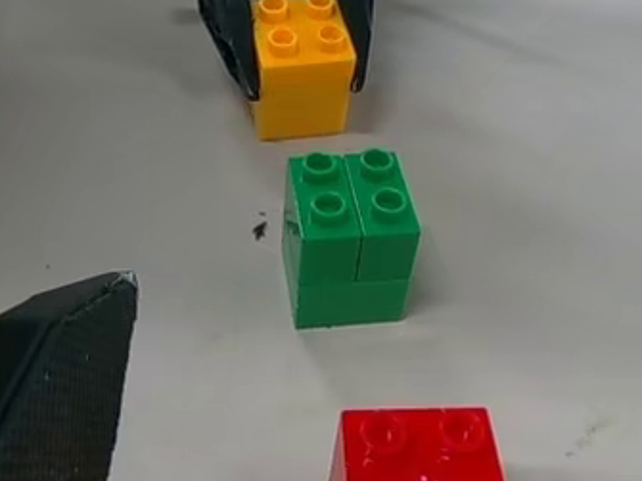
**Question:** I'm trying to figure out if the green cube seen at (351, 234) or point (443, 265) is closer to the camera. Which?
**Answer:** green cube seen at (351, 234)

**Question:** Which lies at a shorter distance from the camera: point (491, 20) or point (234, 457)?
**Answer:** point (234, 457)

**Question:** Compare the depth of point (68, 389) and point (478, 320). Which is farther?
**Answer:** point (478, 320)

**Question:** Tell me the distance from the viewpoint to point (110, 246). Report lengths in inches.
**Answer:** 9.0

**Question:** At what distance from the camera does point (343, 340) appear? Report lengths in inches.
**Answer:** 8.5

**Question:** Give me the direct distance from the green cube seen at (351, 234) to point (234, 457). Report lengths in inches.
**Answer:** 2.4

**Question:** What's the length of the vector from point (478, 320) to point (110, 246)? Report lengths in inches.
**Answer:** 4.4

